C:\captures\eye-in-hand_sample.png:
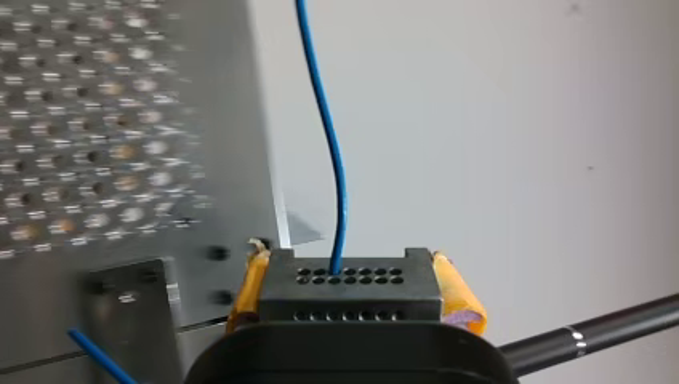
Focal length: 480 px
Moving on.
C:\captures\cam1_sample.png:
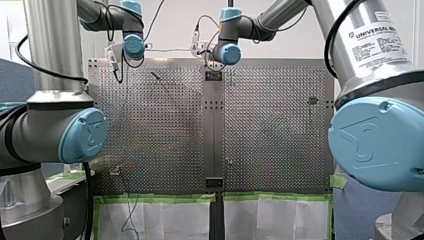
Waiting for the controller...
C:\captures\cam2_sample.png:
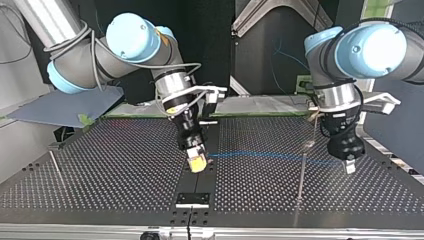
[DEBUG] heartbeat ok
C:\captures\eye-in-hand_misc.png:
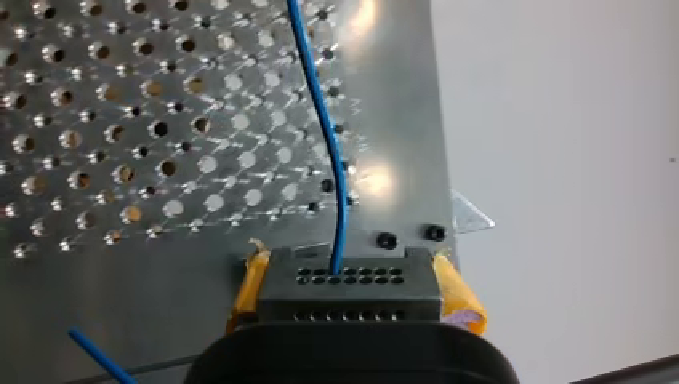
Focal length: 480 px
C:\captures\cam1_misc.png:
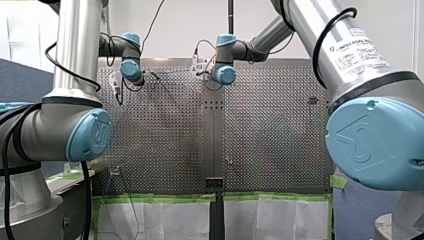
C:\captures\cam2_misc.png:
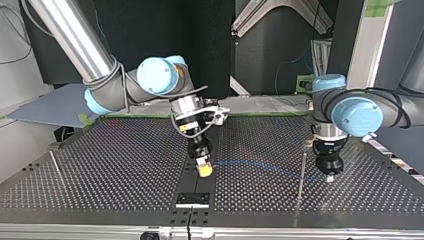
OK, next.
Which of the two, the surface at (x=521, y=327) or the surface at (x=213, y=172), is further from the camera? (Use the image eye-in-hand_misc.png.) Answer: the surface at (x=521, y=327)
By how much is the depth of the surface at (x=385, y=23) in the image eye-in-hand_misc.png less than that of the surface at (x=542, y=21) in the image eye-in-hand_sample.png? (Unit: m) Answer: 0.132 meters
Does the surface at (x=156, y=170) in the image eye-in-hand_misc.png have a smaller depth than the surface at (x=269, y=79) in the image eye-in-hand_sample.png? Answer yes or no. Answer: yes
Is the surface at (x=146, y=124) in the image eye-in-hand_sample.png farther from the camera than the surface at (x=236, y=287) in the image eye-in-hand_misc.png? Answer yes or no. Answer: yes
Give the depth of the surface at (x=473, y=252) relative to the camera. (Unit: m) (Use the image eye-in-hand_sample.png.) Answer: 0.395 meters
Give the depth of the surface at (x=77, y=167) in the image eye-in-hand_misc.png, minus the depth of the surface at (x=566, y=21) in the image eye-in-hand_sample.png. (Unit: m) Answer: -0.169 meters
